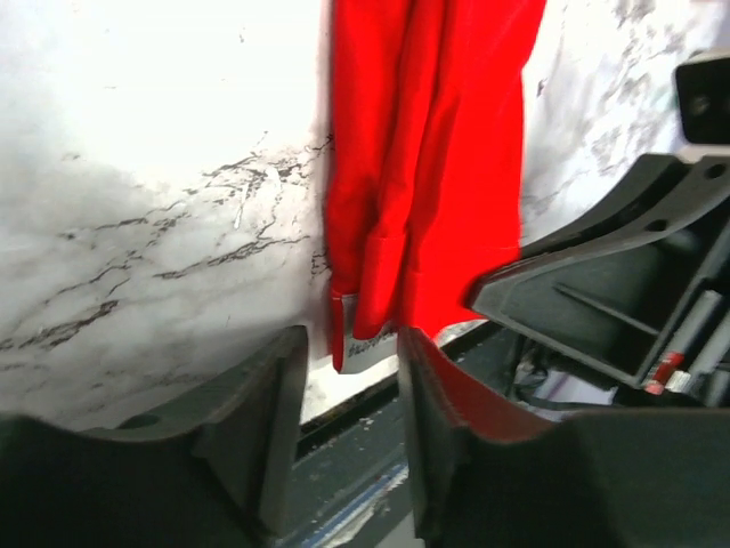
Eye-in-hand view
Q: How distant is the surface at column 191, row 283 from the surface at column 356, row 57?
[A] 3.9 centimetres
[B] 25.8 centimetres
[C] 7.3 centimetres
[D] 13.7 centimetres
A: [C] 7.3 centimetres
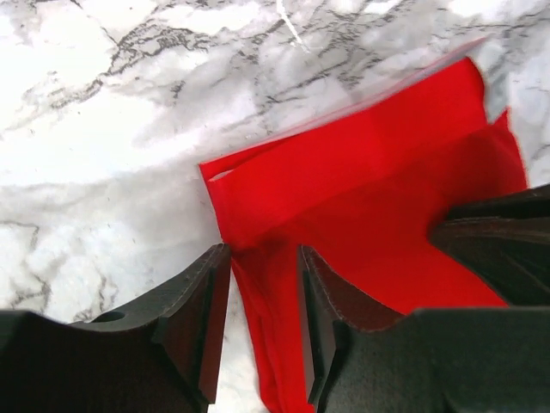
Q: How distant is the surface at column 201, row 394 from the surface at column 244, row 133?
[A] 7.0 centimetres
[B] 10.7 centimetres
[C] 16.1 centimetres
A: [B] 10.7 centimetres
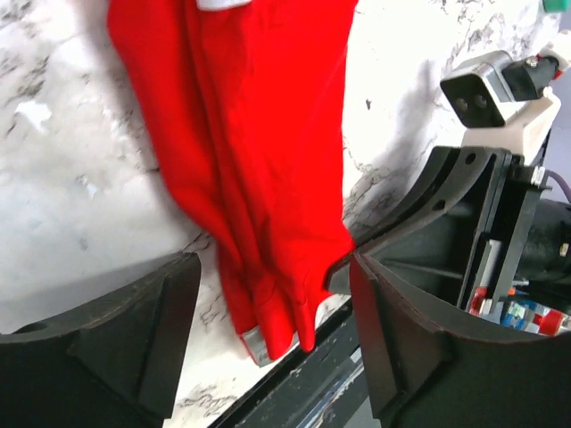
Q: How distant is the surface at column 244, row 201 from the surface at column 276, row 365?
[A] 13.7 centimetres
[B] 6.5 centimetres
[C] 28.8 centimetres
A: [A] 13.7 centimetres
